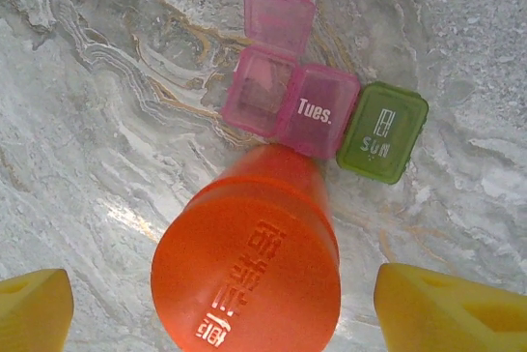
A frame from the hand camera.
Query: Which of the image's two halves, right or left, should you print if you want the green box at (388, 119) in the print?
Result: Right
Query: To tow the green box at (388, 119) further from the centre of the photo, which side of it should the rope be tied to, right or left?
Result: Right
